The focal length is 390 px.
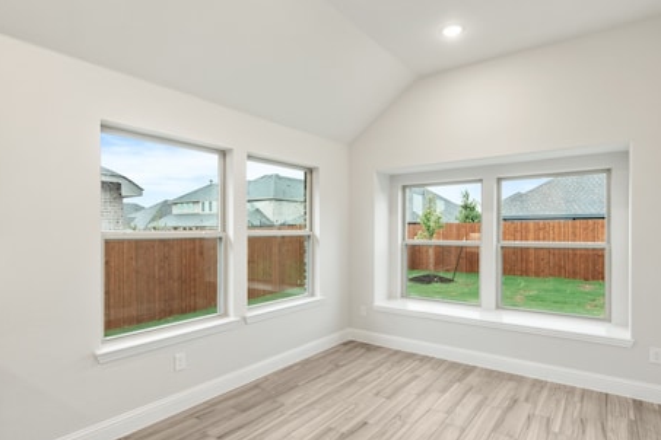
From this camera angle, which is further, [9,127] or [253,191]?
[253,191]

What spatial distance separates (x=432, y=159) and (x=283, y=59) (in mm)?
1816

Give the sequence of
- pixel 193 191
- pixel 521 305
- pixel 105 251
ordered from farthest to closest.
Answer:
pixel 521 305, pixel 193 191, pixel 105 251

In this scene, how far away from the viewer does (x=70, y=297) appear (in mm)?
2381

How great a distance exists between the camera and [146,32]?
2.48 metres

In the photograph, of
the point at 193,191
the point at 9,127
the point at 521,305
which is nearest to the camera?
the point at 9,127

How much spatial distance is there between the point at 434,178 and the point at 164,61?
2984mm

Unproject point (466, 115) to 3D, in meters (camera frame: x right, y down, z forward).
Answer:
(1.34, -1.03, 3.83)

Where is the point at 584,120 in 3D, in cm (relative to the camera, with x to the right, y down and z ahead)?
(214, -84, 324)

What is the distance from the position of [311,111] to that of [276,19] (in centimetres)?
113

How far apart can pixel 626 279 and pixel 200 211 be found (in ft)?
12.4

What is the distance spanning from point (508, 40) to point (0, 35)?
11.6 feet

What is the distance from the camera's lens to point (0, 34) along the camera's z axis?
212cm

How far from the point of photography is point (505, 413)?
2.83 m

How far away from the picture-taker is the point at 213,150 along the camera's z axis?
336 centimetres

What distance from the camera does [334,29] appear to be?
10.3ft

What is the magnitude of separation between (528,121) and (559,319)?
6.30 ft

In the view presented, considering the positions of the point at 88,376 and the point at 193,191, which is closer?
the point at 88,376

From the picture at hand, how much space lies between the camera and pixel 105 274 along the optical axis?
2663 millimetres

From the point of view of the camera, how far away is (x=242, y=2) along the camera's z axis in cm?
259

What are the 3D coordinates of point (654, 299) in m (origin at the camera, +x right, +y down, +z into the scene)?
(2.53, 0.62, 2.95)

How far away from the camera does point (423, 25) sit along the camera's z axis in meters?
3.15
